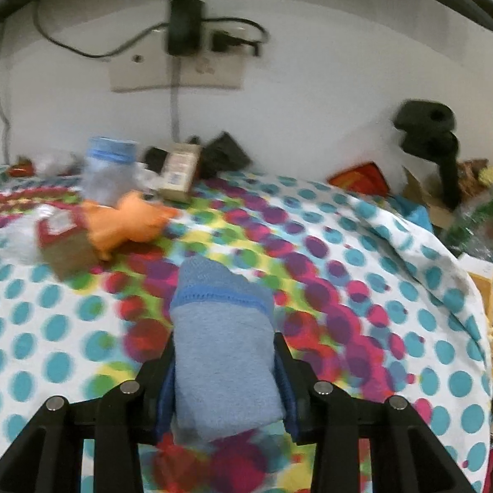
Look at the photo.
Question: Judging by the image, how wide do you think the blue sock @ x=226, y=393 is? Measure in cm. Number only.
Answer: 3.8

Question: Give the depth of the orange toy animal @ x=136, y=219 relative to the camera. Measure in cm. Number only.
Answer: 19.7

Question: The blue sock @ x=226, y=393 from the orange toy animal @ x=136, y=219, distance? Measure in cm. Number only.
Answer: 16.1

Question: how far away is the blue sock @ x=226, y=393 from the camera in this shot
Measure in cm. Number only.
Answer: 7.8

